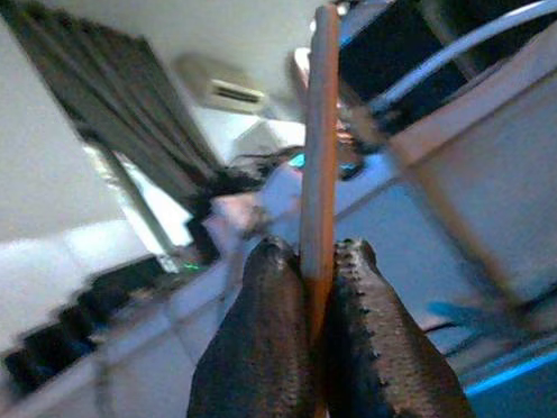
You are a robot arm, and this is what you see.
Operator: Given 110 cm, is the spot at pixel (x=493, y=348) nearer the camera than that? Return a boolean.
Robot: True
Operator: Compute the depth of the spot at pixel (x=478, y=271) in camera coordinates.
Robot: 46.0 cm.
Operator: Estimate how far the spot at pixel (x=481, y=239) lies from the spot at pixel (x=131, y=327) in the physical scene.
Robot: 47.2 cm.
